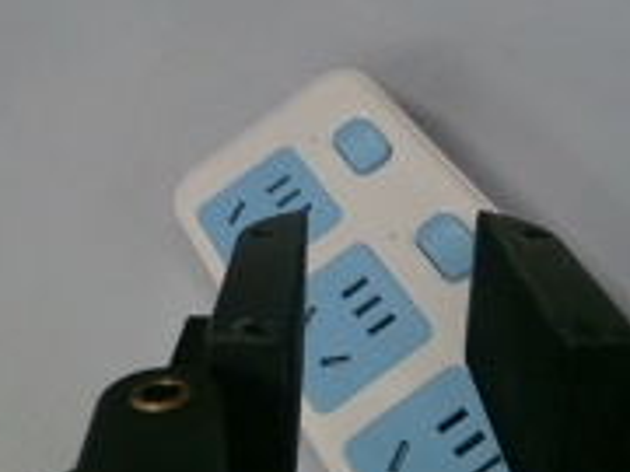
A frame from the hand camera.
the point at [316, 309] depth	19.4 cm.
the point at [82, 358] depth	24.9 cm.
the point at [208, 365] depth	7.4 cm.
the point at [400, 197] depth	20.0 cm.
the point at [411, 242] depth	19.3 cm.
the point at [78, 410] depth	24.0 cm.
